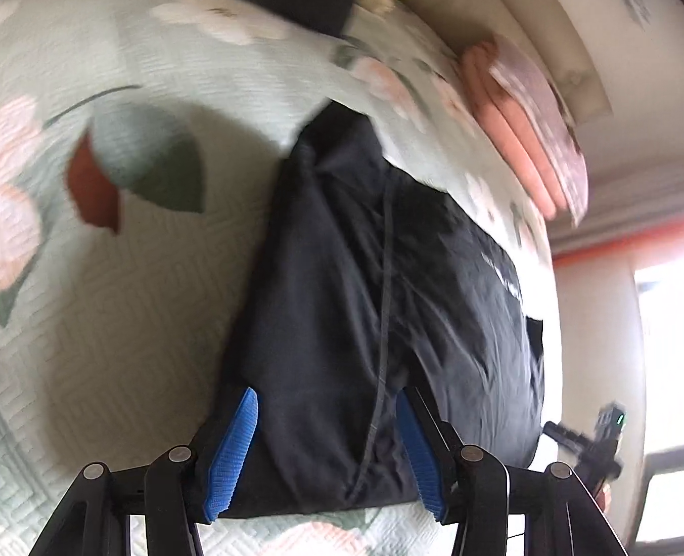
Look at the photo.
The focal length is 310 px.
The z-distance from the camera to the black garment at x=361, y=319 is 17 centimetres.
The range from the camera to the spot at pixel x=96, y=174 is 16 centimetres.
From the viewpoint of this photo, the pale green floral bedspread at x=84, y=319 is 14 centimetres away.
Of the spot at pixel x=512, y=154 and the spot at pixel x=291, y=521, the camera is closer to the spot at pixel x=291, y=521.
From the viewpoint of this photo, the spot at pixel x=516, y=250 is 69 centimetres away.
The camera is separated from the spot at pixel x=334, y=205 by 21 centimetres.
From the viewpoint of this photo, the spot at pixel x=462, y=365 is 20 centimetres away.
